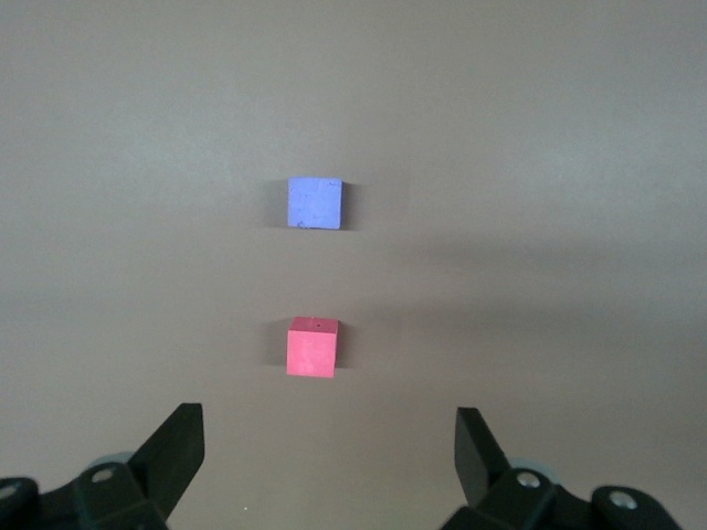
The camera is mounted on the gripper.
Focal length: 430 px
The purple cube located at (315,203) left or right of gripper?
left
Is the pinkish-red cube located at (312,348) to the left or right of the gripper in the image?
left
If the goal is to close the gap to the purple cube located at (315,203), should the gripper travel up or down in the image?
up
